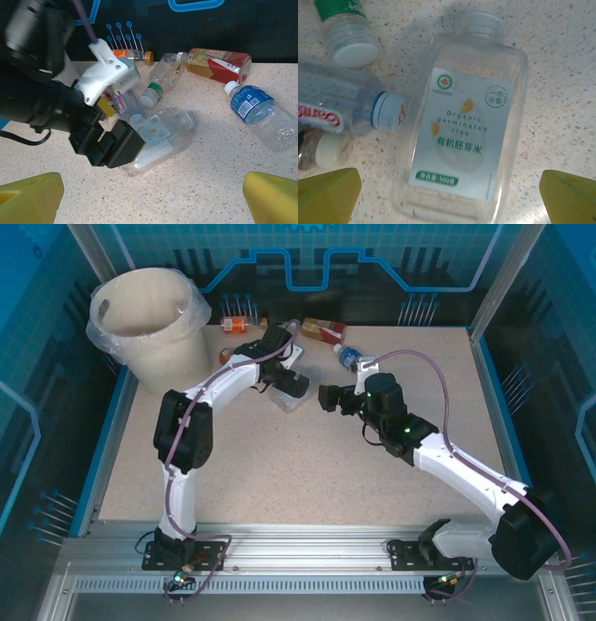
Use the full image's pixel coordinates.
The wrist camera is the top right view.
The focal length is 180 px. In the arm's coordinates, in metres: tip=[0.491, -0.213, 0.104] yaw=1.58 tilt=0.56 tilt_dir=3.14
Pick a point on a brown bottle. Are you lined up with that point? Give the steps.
Brown bottle: pixel (319, 151)
Going straight down, the gripper lands at: (449, 164)
Error right in the image ≈ -0.109 m
Error up in the image ≈ 0.006 m
Image right, in the arm's axes = (cos(yaw), sin(yaw)) = (cos(1.58), sin(1.58)) = (-0.009, 1.000)
Image up, in the arm's axes = (-sin(yaw), cos(yaw)) = (-1.000, -0.009)
Move = error right · image right + error up · image up = -0.109 · (-0.009, 1.000) + 0.006 · (-1.000, -0.009) = (-0.005, -0.109) m
Target = tip + move = (0.491, -0.213) + (-0.005, -0.109) = (0.486, -0.322) m
Distance to move = √((-0.005)² + (-0.109)²) = 0.109 m
Lined up (within 0.02 m)? 0.109 ≥ 0.02, so no
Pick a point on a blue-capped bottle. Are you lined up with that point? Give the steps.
Blue-capped bottle: pixel (358, 109)
Going straight down, the gripper lands at: (449, 164)
Error right in the image ≈ -0.070 m
Error up in the image ≈ 0.040 m
Image right, in the arm's axes = (cos(yaw), sin(yaw)) = (cos(1.58), sin(1.58)) = (-0.009, 1.000)
Image up, in the arm's axes = (-sin(yaw), cos(yaw)) = (-1.000, -0.009)
Move = error right · image right + error up · image up = -0.070 · (-0.009, 1.000) + 0.040 · (-1.000, -0.009) = (-0.039, -0.070) m
Target = tip + move = (0.491, -0.213) + (-0.039, -0.070) = (0.452, -0.283) m
Distance to move = √((-0.039)² + (-0.070)²) = 0.080 m
Lined up (within 0.02 m)? 0.080 ≥ 0.02, so no
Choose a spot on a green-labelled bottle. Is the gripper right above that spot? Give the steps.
Green-labelled bottle: pixel (344, 23)
Going straight down, the gripper lands at: (449, 164)
Error right in the image ≈ -0.083 m
Error up in the image ≈ 0.108 m
Image right, in the arm's axes = (cos(yaw), sin(yaw)) = (cos(1.58), sin(1.58)) = (-0.009, 1.000)
Image up, in the arm's axes = (-sin(yaw), cos(yaw)) = (-1.000, -0.009)
Move = error right · image right + error up · image up = -0.083 · (-0.009, 1.000) + 0.108 · (-1.000, -0.009) = (-0.107, -0.084) m
Target = tip + move = (0.491, -0.213) + (-0.107, -0.084) = (0.384, -0.297) m
Distance to move = √((-0.107)² + (-0.084)²) = 0.136 m
Lined up (within 0.02 m)? 0.136 ≥ 0.02, so no
